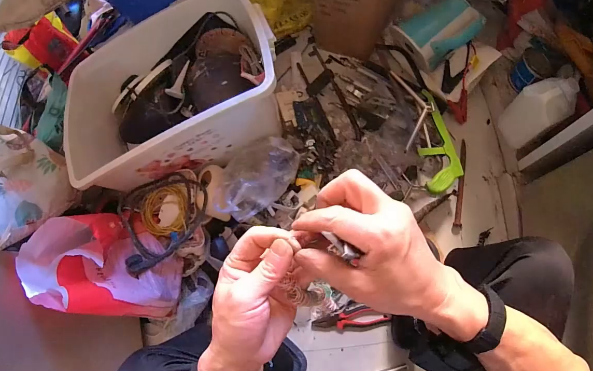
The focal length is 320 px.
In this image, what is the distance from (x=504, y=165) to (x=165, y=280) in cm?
92.8

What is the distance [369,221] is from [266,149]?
0.560m

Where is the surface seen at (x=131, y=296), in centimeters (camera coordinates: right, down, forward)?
(-30.9, 19.5, 51.1)

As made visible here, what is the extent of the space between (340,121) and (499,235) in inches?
20.45

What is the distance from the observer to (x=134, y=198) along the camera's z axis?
75.8 centimetres

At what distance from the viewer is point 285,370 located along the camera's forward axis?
686 millimetres

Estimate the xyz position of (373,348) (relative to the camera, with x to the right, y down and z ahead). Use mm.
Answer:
(197, 404, 711)

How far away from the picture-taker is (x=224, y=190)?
0.659 metres

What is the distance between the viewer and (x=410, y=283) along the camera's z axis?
222 mm

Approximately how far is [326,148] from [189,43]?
18.82 inches

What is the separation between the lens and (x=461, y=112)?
2.591 feet

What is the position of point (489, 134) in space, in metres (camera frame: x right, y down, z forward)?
(0.552, -0.166, 0.798)

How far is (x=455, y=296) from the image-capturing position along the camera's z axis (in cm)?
23.6

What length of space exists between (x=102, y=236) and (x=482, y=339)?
571 mm

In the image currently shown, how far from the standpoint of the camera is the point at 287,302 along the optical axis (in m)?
0.282

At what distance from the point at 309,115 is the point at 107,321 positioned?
0.790m

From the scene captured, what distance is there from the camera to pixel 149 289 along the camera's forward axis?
22.61 inches

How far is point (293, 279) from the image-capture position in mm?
276
